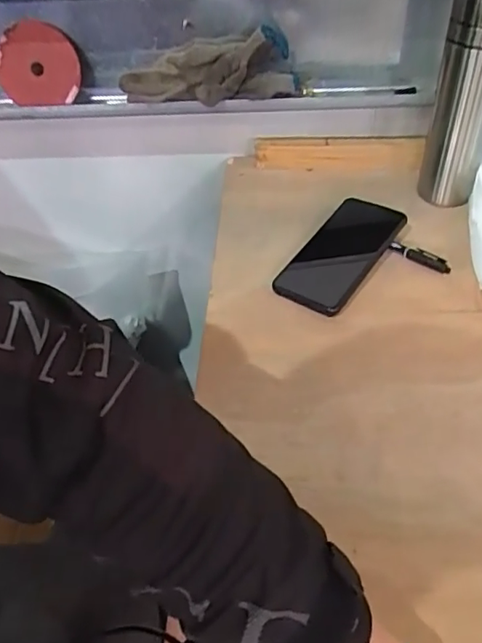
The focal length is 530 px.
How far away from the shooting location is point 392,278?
1.801 feet

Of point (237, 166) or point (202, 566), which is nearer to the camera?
point (202, 566)

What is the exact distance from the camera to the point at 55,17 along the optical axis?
1.999ft

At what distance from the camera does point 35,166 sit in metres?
0.740

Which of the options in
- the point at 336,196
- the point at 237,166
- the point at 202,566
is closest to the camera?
the point at 202,566

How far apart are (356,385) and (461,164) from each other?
1.099 ft

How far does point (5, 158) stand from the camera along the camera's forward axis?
0.731 meters

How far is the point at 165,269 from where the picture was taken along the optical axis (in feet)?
2.933

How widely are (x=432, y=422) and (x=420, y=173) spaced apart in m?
0.369

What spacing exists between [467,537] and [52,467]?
0.285 metres

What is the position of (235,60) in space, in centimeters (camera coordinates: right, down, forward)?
(-0.6, -31.7, 62.9)

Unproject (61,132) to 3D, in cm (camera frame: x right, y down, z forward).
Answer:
(-23.1, -24.4, 68.0)

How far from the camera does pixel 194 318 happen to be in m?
0.960

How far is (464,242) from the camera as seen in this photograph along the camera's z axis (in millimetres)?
561

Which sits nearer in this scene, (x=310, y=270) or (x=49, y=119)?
(x=49, y=119)

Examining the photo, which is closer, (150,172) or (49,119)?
(49,119)

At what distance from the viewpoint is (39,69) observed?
0.626 metres

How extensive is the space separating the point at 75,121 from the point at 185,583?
1.920ft

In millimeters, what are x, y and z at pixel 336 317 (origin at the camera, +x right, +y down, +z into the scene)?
(94, -4, 514)

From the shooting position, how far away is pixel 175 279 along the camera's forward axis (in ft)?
2.987

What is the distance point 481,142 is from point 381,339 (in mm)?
296

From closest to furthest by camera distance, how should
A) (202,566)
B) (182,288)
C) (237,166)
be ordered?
1. (202,566)
2. (237,166)
3. (182,288)

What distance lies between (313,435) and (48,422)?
9.87 inches
